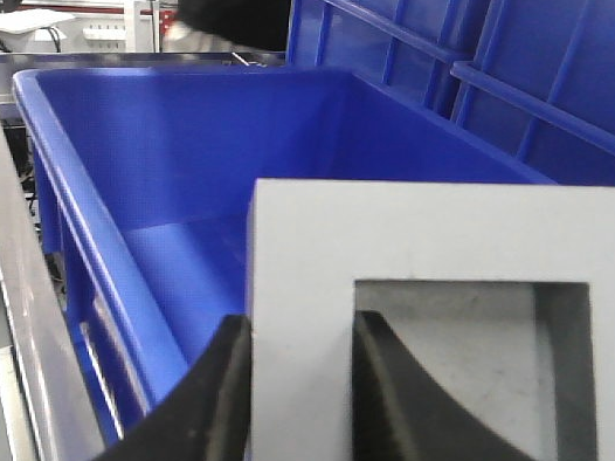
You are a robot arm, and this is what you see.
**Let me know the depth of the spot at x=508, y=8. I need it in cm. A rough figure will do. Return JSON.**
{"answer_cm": 65}

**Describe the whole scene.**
A pale grey object with a squared, frame-like shape fills the lower right, with dark blurry gripper tips near its left side. Behind it is an open blue bin, with more blue plastic at the upper right. A grey metal strip runs down the left side, and a blurry dark shape hangs at the top.

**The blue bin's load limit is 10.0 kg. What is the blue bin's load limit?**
The blue bin's load limit is 10.0 kg.

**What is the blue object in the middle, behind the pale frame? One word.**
Bin

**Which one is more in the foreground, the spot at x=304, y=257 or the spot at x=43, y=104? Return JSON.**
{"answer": "spot at x=304, y=257"}

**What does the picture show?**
A close-up from a gripper camera shows a pale grey, squared frame-like object in front of an open blue bin.

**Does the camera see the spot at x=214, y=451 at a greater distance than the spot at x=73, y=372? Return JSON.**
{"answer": false}

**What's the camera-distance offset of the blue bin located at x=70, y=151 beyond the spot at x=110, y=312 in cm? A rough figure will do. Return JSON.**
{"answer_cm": 11}

